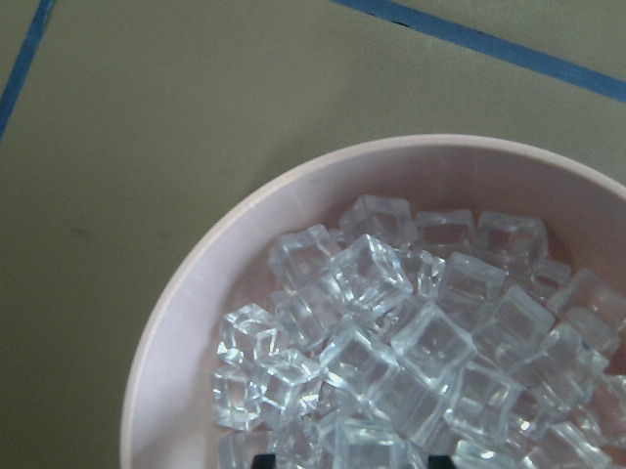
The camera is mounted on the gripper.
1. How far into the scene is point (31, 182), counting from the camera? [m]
about 0.255m
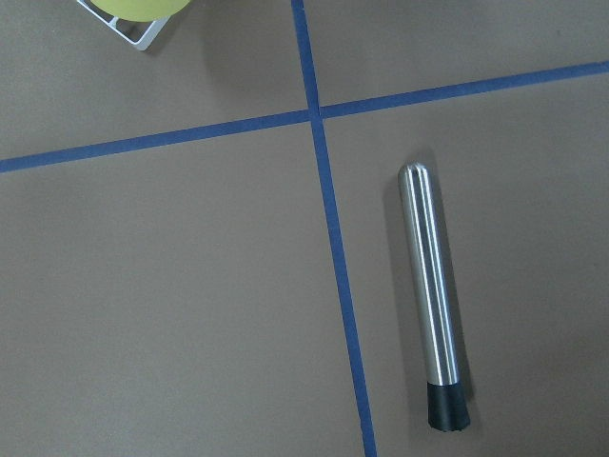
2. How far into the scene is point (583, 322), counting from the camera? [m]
about 0.363m
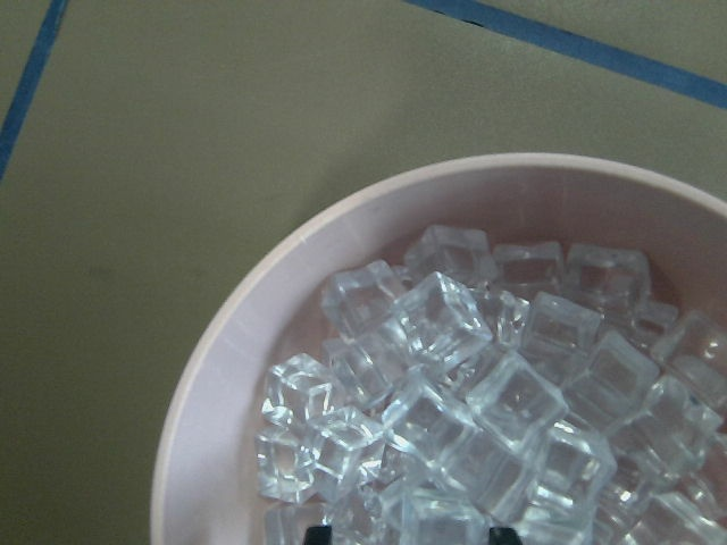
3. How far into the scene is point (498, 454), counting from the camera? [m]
about 0.173m
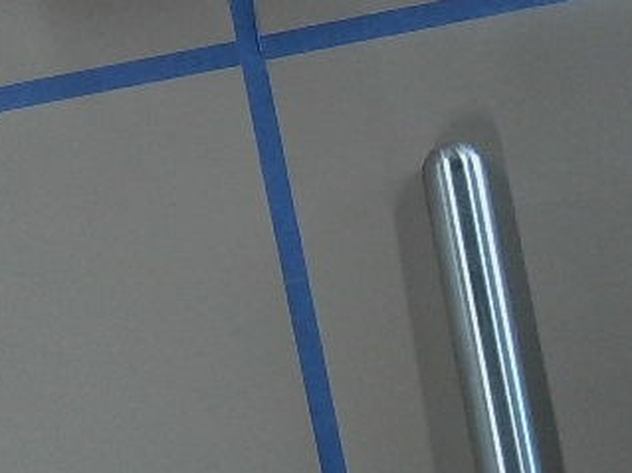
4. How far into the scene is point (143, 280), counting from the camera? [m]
about 0.362m
